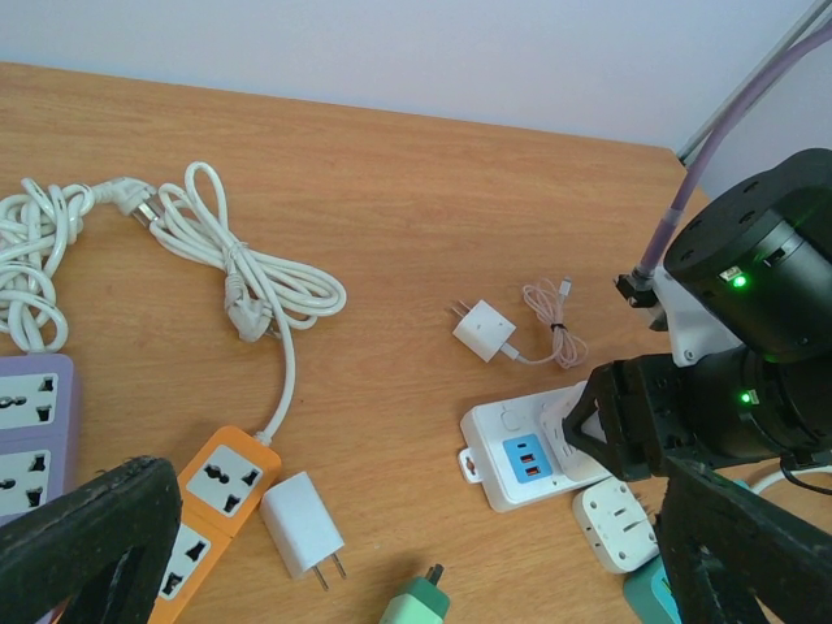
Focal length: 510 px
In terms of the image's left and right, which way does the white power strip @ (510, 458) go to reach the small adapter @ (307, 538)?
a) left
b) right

a) left

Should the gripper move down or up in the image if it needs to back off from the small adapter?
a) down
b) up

b) up

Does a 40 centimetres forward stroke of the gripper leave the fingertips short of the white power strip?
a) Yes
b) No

b) No

